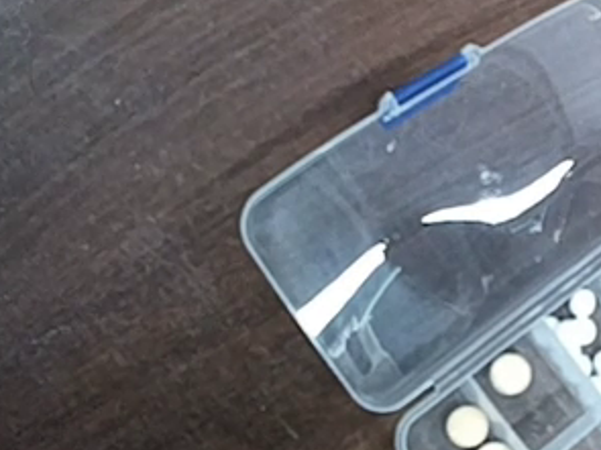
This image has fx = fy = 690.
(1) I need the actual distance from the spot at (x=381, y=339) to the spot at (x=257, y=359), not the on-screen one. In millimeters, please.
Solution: 36 mm
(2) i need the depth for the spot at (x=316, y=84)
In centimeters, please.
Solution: 21.6 cm
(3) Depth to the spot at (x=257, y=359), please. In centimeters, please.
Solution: 19.0 cm
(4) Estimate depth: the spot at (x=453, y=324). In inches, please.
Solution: 7.4 in
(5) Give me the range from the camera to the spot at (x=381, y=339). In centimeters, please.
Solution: 18.9 cm
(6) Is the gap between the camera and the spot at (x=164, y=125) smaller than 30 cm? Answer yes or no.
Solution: Yes
